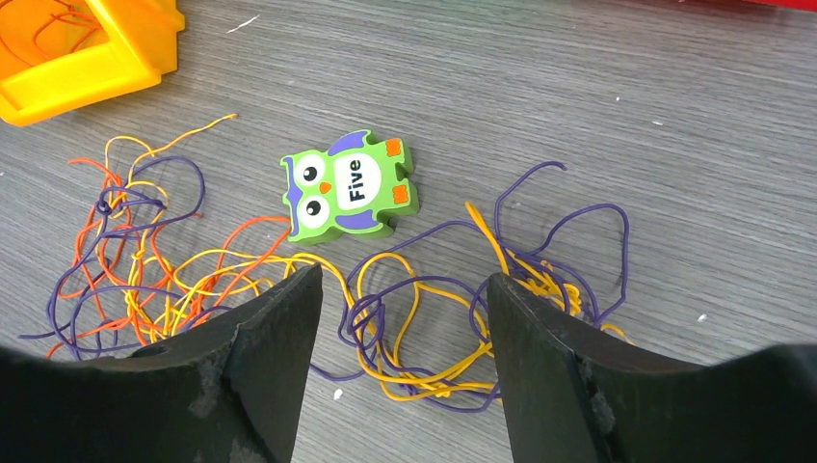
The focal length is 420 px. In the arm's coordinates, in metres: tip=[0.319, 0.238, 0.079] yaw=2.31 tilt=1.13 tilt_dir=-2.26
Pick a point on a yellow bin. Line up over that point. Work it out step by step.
Yellow bin: at (77, 71)
Spot straight below the gripper: (432, 291)
Offset right in the picture ≈ -0.214 m
Offset up in the picture ≈ 0.132 m
Picture right, in the arm's axes = (cos(yaw), sin(yaw)) = (cos(2.31), sin(2.31)) = (-0.674, 0.739)
Picture up, in the arm's axes = (-sin(yaw), cos(yaw)) = (-0.739, -0.674)
Move = offset right × picture right + offset up × picture up = -0.214 × (-0.674, 0.739) + 0.132 × (-0.739, -0.674) = (0.047, -0.247) m
Goal = tip + move = (0.319, 0.238) + (0.047, -0.247) = (0.366, -0.009) m
Distance to move = √(0.047² + (-0.247)²) = 0.251 m
Lined up before moving (within 0.02 m)? 0.251 ≥ 0.02, so no
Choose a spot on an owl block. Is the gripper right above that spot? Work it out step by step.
Owl block: at (350, 190)
Spot straight below the gripper: (432, 291)
Offset right in the picture ≈ -0.041 m
Offset up in the picture ≈ 0.051 m
Picture right, in the arm's axes = (cos(yaw), sin(yaw)) = (cos(2.31), sin(2.31)) = (-0.674, 0.739)
Picture up, in the arm's axes = (-sin(yaw), cos(yaw)) = (-0.739, -0.674)
Move = offset right × picture right + offset up × picture up = -0.041 × (-0.674, 0.739) + 0.051 × (-0.739, -0.674) = (-0.010, -0.065) m
Goal = tip + move = (0.319, 0.238) + (-0.010, -0.065) = (0.309, 0.173) m
Distance to move = √((-0.010)² + (-0.065)²) = 0.066 m
Lined up (within 0.02 m)? 0.066 ≥ 0.02, so no
